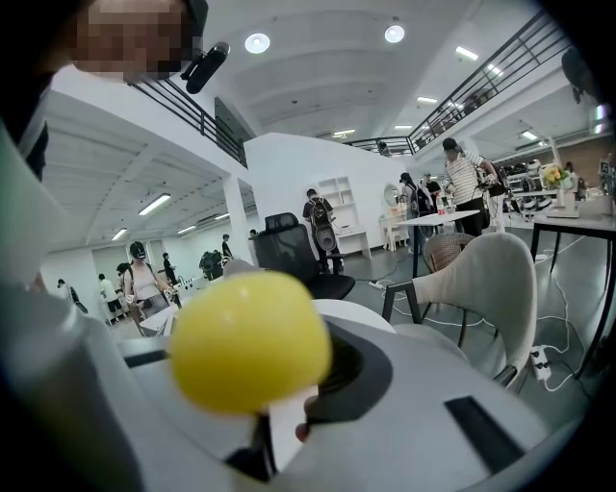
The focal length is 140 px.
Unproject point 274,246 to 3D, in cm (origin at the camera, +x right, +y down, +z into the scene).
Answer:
(-28.9, 4.0, 131.6)

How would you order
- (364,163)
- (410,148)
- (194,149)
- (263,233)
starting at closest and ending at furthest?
(263,233), (194,149), (364,163), (410,148)

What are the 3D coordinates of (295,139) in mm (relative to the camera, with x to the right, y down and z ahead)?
(-249, -2512, 3120)

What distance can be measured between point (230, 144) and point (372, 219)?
4.048 m

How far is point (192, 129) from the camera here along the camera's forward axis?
155.1 centimetres

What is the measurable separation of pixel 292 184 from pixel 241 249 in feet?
6.046

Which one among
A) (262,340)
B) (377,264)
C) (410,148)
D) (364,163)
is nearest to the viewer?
(262,340)

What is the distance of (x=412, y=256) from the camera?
2.291 meters

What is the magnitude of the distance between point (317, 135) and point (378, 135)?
315.9 cm

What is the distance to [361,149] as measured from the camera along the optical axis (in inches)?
120.69

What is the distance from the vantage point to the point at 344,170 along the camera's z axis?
3094 mm

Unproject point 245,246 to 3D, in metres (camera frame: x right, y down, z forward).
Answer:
(-1.157, 0.083, 2.670)

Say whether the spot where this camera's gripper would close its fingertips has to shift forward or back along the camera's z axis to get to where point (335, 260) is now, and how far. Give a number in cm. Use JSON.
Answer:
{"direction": "forward", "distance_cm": 116.7}

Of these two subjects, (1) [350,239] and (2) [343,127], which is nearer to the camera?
(1) [350,239]

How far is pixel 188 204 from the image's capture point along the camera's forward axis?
3.565 meters

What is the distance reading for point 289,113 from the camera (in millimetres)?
4810

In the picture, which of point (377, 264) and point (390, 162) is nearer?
point (377, 264)

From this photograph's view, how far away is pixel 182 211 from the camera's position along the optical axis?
12.809 ft

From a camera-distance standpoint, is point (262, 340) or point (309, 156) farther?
point (309, 156)

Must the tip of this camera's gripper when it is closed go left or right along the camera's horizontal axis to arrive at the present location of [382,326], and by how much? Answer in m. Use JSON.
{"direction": "right", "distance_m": 0.192}

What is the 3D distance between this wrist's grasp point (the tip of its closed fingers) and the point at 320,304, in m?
0.412

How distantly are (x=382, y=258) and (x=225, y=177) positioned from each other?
350.8 centimetres

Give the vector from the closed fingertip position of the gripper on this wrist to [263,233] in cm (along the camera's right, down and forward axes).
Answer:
(-39.5, -13.9, 122.1)

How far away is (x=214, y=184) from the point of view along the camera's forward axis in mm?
3036

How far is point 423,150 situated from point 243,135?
23.196ft

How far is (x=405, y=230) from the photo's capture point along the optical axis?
2927 millimetres

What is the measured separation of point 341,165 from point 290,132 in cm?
483.0
